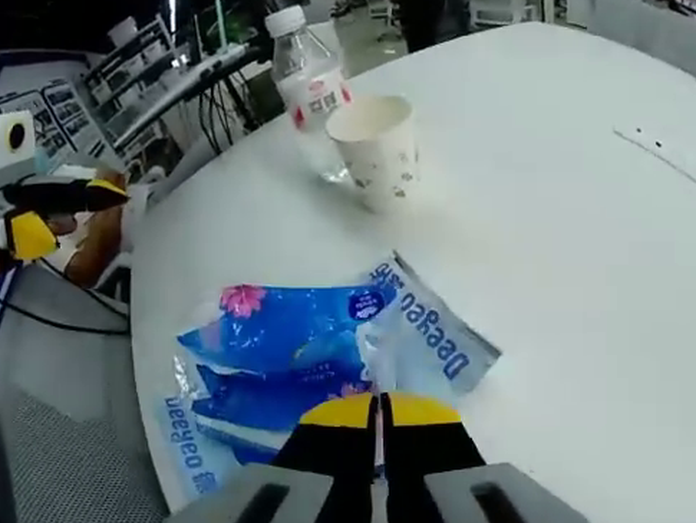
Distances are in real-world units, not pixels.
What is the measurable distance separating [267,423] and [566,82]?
0.551m

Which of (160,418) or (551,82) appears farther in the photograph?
(551,82)

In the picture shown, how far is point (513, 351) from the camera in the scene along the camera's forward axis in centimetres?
15.2

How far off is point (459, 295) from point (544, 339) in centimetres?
6.3

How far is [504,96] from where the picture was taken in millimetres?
321

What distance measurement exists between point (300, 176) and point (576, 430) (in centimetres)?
34.1

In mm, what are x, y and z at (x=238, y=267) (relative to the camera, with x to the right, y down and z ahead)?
(-102, 6, 272)

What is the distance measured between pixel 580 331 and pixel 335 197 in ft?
0.774

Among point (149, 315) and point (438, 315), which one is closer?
point (438, 315)

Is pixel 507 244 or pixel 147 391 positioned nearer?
pixel 507 244

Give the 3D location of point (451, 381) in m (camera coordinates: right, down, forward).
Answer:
(0.052, 0.062, 0.141)

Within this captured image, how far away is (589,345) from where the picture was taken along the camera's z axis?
133 mm

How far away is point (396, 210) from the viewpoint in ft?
0.810

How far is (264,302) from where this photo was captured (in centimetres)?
20.7

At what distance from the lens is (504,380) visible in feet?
0.474

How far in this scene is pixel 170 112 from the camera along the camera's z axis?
54.31 inches

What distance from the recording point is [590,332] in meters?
0.137

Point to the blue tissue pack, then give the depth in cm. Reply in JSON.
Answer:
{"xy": [293, 351], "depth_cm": 18.0}
